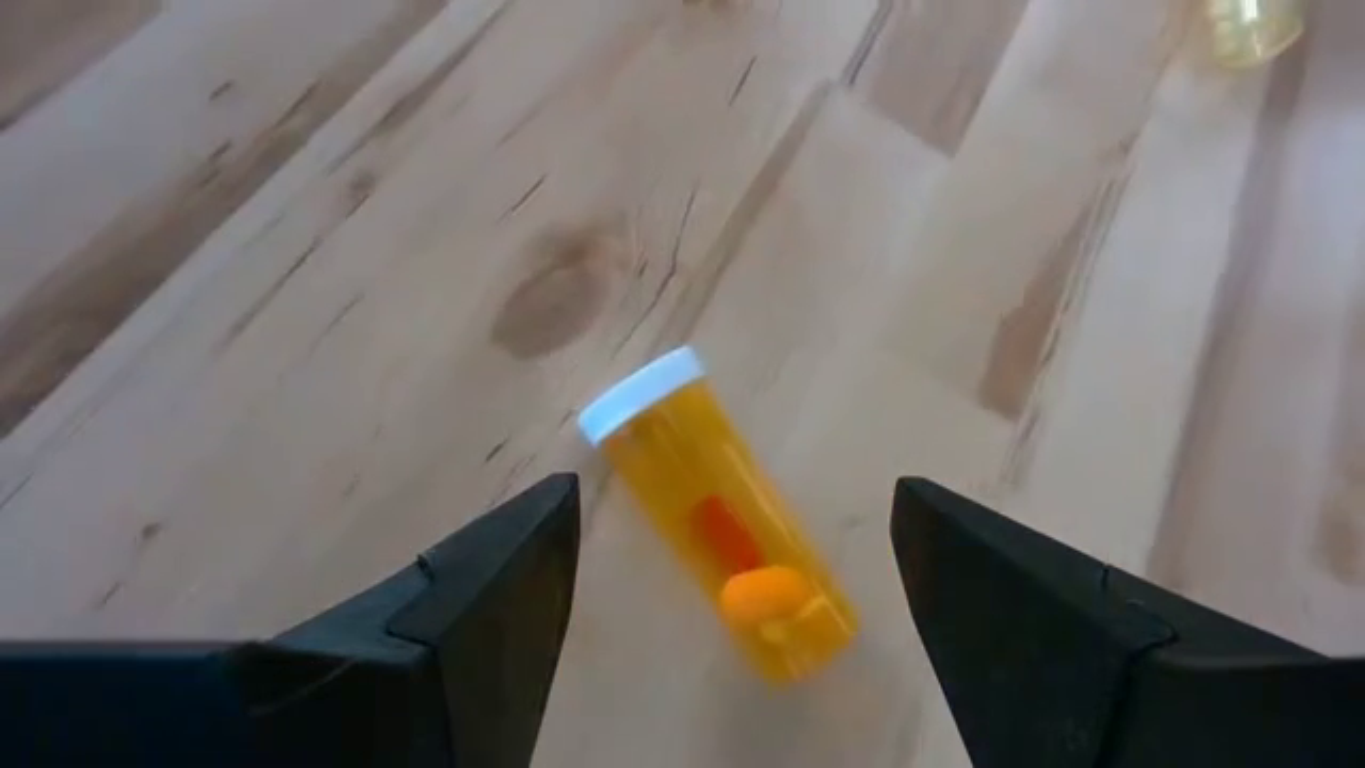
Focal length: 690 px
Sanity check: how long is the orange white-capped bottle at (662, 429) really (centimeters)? I'd guess 7.0 cm.
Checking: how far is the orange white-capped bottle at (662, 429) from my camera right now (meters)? It's about 0.134 m away.
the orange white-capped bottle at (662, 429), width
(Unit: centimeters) roughly 2.4 cm
